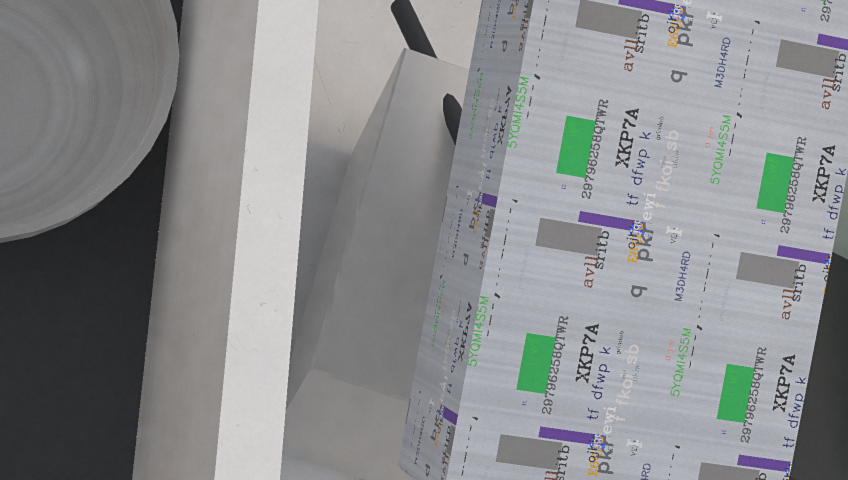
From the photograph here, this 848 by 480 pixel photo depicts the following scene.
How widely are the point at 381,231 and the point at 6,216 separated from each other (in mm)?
125

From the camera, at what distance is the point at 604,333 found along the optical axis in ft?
1.662

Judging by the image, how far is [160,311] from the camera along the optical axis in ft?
2.088

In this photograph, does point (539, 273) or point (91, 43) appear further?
point (91, 43)

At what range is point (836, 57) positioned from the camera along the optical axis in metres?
0.515

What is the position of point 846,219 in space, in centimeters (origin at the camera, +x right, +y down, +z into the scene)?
(14.3, -0.7, 74.2)

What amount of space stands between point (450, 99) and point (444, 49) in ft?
0.330

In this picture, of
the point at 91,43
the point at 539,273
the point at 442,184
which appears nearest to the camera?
the point at 539,273

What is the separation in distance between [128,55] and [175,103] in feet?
0.071

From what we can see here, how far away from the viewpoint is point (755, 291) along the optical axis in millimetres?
516

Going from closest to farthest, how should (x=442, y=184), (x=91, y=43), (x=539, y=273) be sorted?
(x=539, y=273) < (x=442, y=184) < (x=91, y=43)

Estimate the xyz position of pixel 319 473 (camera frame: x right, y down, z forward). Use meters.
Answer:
(-0.032, 0.071, 0.669)

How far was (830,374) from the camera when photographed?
696 millimetres

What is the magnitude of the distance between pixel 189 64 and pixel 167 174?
0.045 meters

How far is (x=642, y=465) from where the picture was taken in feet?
1.681

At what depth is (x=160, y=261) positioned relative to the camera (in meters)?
0.663

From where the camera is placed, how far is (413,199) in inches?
24.41

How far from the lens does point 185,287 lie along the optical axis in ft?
1.849

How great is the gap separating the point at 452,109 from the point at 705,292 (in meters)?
0.141

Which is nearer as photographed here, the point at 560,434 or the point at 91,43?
the point at 560,434

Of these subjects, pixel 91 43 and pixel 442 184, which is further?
pixel 91 43

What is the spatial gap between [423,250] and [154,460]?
0.314 ft

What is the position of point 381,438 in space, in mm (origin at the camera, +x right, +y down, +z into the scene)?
(-12, 57, 632)
